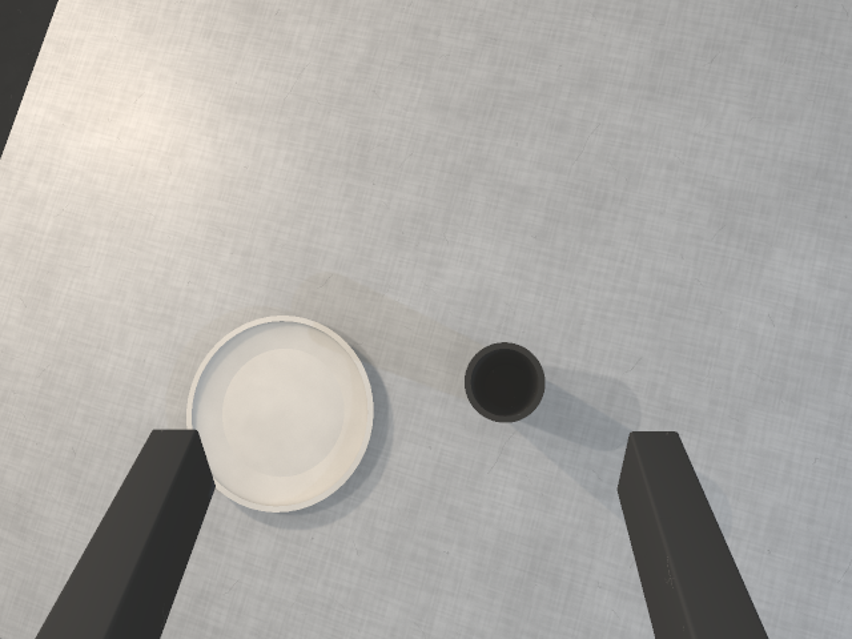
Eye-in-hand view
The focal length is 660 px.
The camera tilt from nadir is 11°.
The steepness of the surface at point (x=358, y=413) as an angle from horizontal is 22°.
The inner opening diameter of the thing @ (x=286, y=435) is 13.1 cm.
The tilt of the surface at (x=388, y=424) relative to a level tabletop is 0°.
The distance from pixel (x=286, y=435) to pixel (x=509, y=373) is 16.6 cm.
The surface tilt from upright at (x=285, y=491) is 71°.
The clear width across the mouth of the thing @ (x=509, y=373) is 4.0 cm.
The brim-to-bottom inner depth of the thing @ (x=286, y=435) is 0.9 cm.
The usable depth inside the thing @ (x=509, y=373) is 6.5 cm.
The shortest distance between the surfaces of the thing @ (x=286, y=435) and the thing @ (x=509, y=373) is 7.4 cm.
